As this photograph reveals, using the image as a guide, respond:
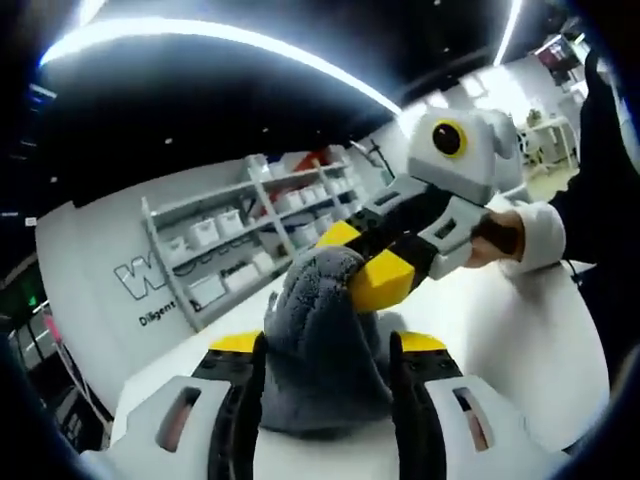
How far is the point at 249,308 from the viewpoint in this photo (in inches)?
33.52

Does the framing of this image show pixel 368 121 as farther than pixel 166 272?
Yes

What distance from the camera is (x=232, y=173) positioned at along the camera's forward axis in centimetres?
318.8

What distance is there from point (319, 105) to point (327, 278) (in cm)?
395.9

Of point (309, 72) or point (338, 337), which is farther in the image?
point (309, 72)

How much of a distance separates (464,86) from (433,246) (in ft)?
20.14

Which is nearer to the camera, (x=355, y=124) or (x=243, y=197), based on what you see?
(x=243, y=197)

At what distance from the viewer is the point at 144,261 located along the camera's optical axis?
185.7 cm

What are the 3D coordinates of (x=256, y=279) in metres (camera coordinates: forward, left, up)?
(2.406, 0.802, -0.482)

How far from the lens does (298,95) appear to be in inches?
106.94

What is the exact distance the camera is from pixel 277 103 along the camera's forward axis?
265.3 centimetres

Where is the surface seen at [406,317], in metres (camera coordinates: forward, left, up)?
(0.286, -0.124, -0.118)

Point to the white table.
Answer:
[520, 330]

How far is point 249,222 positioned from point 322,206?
6.322 feet

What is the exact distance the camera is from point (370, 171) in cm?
546.4

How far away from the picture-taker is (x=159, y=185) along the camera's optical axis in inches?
88.27

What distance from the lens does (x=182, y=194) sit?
2479 millimetres

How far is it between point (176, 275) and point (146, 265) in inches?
16.85
